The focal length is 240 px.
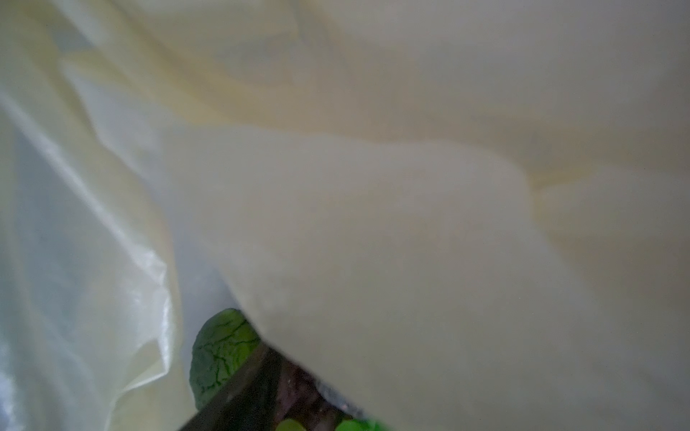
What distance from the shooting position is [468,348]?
5.07 inches

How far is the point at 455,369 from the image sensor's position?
132 millimetres

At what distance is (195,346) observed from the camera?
157 mm

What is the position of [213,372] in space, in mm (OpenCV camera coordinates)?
(-89, 93, 145)

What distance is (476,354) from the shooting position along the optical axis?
127 millimetres

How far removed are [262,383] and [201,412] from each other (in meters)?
0.023

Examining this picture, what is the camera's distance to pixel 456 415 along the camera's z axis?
131mm

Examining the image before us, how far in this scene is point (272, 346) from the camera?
8.8 cm

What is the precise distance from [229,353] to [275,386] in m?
0.078

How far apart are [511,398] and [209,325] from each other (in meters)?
0.183

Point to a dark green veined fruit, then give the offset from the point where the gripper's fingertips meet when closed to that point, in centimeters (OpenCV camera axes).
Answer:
[220,354], offset (-8.6, 3.4, 5.4)

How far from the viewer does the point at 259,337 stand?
0.526 feet

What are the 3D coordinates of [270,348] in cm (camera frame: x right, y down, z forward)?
(-3.2, 4.7, 8.6)

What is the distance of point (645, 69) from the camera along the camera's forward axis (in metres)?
0.084
